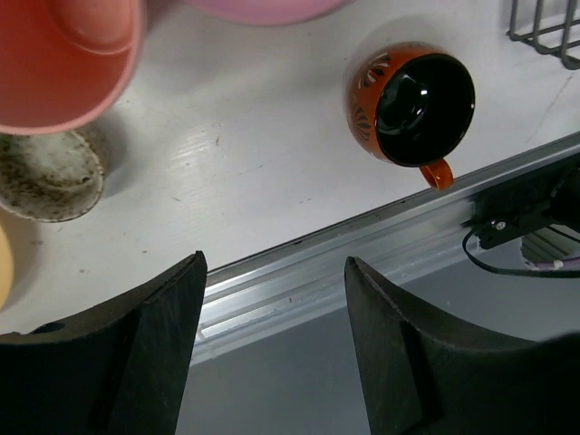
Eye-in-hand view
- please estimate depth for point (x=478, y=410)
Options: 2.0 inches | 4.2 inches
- 2.0 inches
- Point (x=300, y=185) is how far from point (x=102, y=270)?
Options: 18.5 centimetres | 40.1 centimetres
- 18.5 centimetres
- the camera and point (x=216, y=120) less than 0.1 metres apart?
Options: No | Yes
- No
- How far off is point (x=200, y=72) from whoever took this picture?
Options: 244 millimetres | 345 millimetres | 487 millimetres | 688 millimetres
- 244 millimetres
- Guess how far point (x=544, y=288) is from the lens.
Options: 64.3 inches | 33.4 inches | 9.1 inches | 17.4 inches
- 17.4 inches
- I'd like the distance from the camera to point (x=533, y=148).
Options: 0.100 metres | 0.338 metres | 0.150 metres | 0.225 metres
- 0.338 metres
